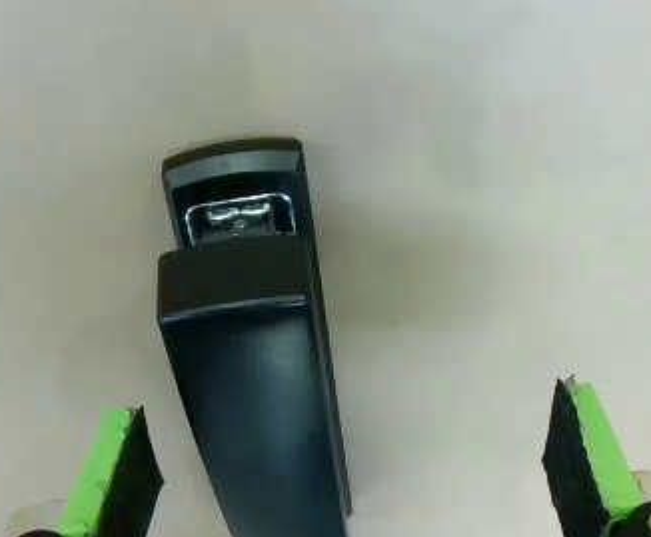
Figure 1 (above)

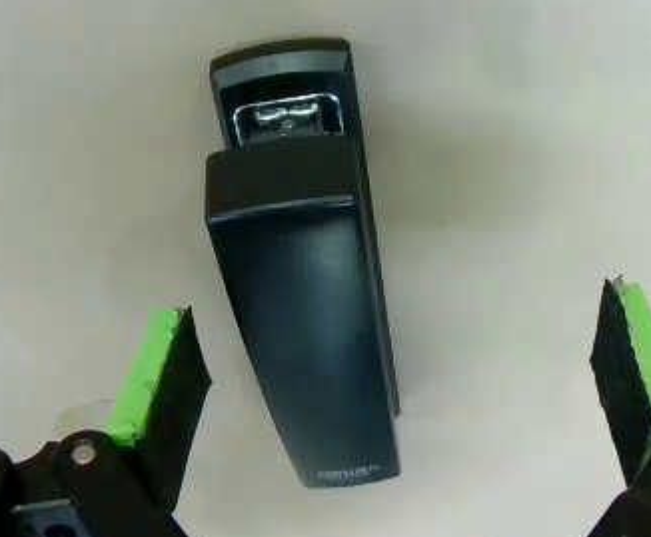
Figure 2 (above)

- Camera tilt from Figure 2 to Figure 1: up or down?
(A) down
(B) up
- (B)
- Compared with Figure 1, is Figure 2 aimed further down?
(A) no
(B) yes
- (B)
